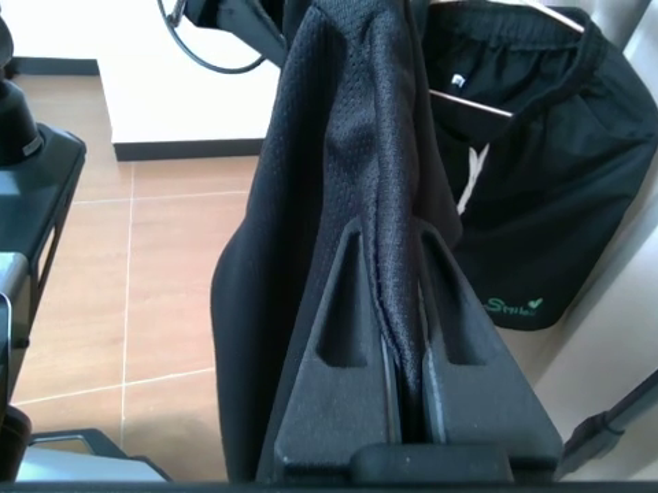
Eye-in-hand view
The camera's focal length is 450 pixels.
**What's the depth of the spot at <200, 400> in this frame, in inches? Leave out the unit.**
44.3

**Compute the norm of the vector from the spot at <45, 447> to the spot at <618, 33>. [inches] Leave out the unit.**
45.2

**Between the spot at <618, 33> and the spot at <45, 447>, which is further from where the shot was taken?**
spot at <45, 447>

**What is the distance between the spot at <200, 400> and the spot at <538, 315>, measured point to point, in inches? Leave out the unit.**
32.9

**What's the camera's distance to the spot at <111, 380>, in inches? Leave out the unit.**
44.8

